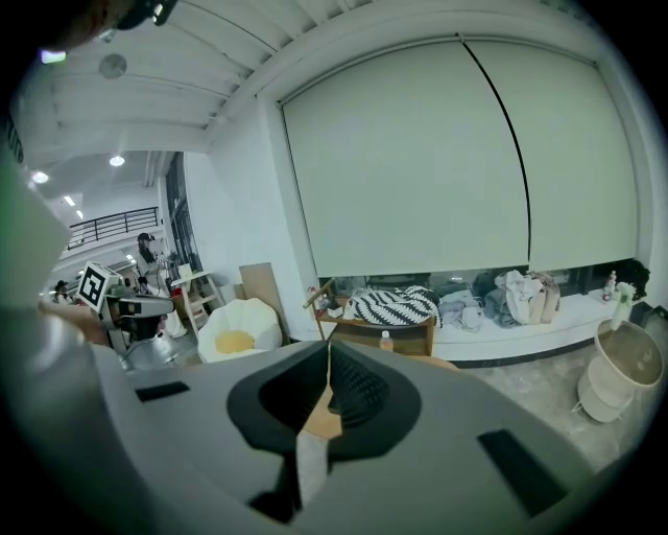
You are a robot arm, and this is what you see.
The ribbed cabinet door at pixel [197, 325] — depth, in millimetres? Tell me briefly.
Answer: I'd need a view that shows the ribbed cabinet door, and this one doesn't.
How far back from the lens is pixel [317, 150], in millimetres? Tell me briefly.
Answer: It's roughly 1158 mm from the lens.
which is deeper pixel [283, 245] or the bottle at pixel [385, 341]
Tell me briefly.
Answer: My answer is pixel [283, 245].
